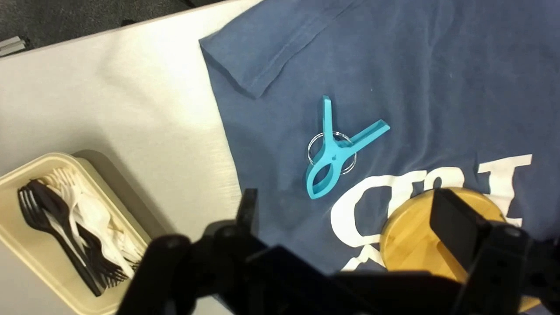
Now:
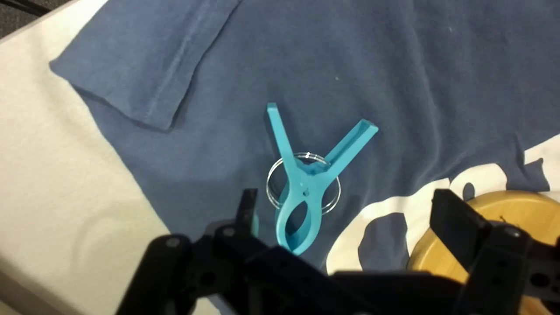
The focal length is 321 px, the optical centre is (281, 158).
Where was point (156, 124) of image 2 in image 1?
[253, 93]
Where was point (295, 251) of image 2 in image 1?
[315, 195]
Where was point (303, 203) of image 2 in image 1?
[330, 164]
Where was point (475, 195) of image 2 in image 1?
[441, 186]
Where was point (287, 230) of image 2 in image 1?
[314, 181]
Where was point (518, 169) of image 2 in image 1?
[473, 175]
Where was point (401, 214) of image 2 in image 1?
[390, 187]
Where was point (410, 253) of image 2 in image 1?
[389, 216]
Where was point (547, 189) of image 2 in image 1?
[488, 192]
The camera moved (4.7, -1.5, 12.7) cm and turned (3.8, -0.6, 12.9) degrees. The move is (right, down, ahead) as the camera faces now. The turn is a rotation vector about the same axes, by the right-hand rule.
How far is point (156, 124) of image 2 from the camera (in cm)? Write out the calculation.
In image 1: (253, 93)
Lens distortion: small
Without the rotation = (253, 93) rotated by (-3.8, 0.6, -12.9) degrees = (245, 122)
Disparity in x = 245 − 156 = 89 px
Pixels from centre = 245 − 281 = -36 px
Depth = (focal length × move right − pixels from centre × move ahead) ÷ disparity = (321 × 4.7 − (-36) × 12.7) ÷ 89 = (1508.7 − (-457.2)) ÷ 89 = 1965.9 ÷ 89 = 22.1 cm
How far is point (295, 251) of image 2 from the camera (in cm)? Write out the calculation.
In image 1: (315, 195)
Lens distortion: small
Without the rotation = (315, 195) rotated by (-3.8, 0.6, -12.9) degrees = (329, 208)
Disparity in y = 208 − 251 = -43 px
Pixels from centre = 208 − 158 = 50 px
Depth = (focal length × move down − pixels from centre × move ahead) ÷ disparity = (321 × (-1.5) − 50 × 12.7) ÷ (-43) = (-481.5 − 635) ÷ (-43) = -1116.5 ÷ (-43) = 26.0 cm
